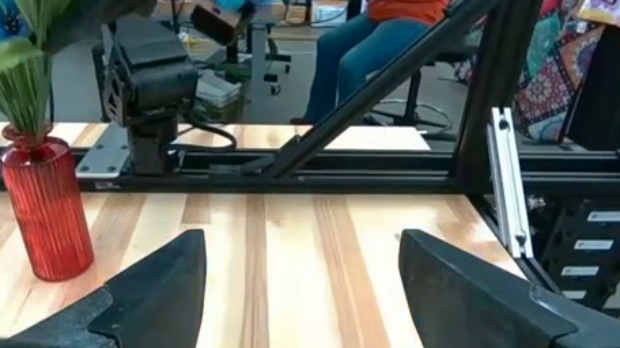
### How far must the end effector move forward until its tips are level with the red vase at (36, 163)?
21.4 cm

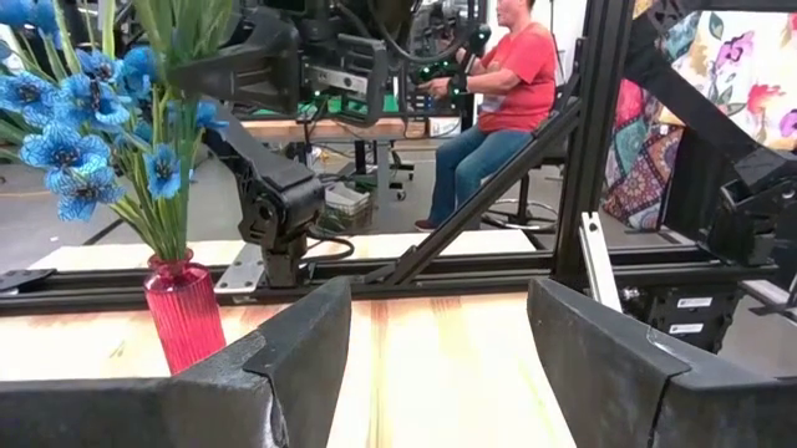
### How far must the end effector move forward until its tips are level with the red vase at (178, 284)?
20.5 cm

